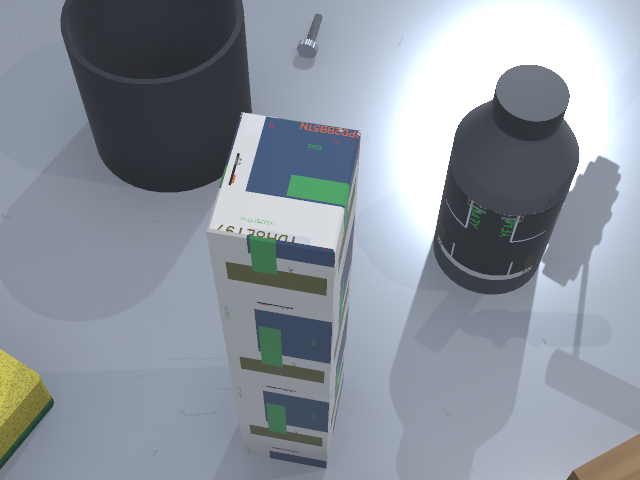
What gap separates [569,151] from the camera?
420 mm

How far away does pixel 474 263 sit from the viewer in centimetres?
47.0

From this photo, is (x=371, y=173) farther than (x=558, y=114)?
Yes

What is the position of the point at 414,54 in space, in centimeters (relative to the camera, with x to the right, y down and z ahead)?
(5.5, -10.8, 57.3)

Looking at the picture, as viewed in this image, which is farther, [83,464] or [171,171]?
[171,171]

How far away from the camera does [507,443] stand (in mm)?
450

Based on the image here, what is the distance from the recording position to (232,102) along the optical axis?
489 millimetres

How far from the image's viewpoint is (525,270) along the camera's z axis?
18.79 inches

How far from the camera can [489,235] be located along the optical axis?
1.463ft

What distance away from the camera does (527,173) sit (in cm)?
41.3

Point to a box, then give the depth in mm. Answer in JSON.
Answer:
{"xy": [286, 279], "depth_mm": 300}

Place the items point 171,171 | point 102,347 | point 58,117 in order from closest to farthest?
1. point 102,347
2. point 171,171
3. point 58,117

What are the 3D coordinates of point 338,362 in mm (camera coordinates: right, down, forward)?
(7, 49, 396)

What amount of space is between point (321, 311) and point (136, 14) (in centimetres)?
26.9

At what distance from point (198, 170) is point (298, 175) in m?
0.224

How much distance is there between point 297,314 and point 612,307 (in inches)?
8.96

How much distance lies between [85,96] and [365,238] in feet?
0.513

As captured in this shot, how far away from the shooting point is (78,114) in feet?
1.798
